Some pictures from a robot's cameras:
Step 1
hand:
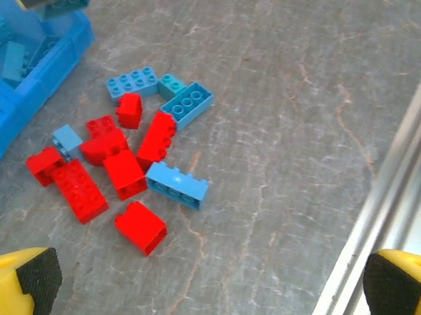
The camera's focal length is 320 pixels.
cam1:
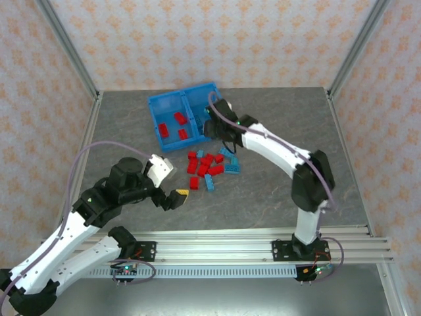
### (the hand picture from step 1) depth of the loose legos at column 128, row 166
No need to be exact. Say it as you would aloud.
Three hundred twenty-nine millimetres

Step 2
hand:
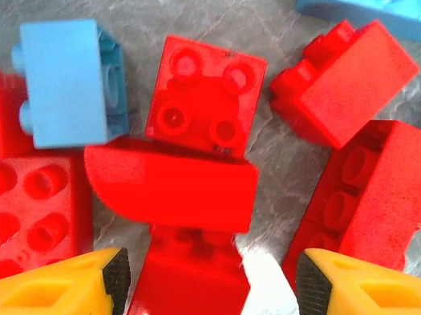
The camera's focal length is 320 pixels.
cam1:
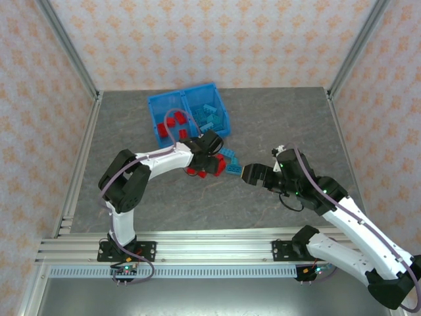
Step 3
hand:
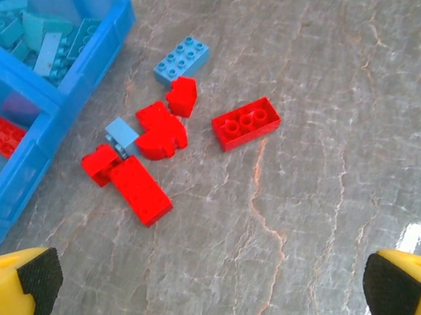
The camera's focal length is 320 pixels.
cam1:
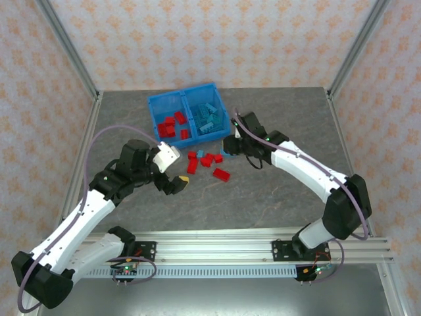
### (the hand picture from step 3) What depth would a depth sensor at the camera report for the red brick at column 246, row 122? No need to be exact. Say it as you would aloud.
Three hundred twenty-four millimetres

